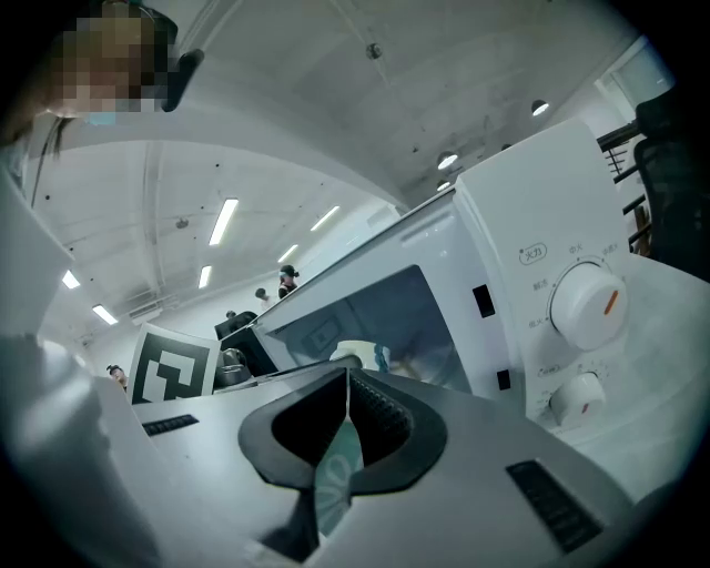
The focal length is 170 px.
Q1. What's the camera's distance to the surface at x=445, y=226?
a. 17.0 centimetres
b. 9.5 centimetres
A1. b. 9.5 centimetres

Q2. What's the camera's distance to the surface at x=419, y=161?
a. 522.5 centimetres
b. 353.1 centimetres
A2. b. 353.1 centimetres

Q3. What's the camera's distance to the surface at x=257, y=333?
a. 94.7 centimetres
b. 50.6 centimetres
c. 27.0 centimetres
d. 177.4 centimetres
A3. c. 27.0 centimetres

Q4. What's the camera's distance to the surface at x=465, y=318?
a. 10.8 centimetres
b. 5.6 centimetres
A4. a. 10.8 centimetres

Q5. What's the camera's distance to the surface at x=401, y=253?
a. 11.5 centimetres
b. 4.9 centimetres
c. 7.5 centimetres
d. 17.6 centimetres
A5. a. 11.5 centimetres

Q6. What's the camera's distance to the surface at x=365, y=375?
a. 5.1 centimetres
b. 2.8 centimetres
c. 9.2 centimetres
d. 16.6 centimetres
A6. c. 9.2 centimetres

